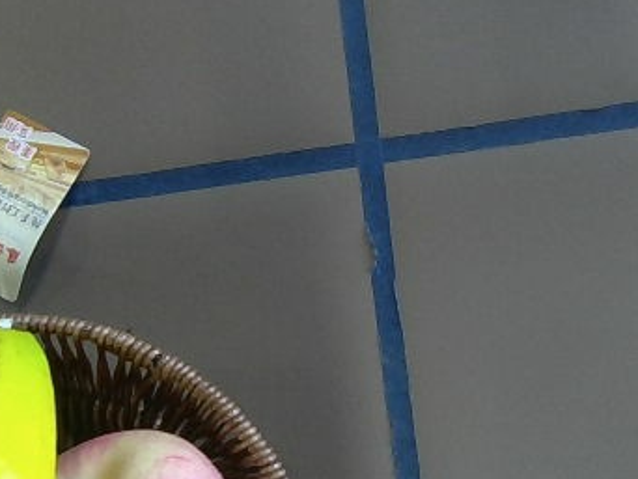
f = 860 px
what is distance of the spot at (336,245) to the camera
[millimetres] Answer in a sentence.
The camera sees the spot at (336,245) at a depth of 352 mm.

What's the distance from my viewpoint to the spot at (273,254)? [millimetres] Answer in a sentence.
The spot at (273,254) has a depth from the camera of 355 mm.

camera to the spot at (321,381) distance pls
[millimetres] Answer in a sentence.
The range from the camera to the spot at (321,381) is 351 mm.

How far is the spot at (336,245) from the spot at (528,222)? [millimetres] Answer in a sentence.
Measured point to point, the spot at (336,245) and the spot at (528,222) are 77 mm apart.

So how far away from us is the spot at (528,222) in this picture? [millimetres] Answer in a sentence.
From the look of it, the spot at (528,222) is 342 mm from the camera.

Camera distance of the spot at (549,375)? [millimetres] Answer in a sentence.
From the viewpoint of this photo, the spot at (549,375) is 340 mm away.

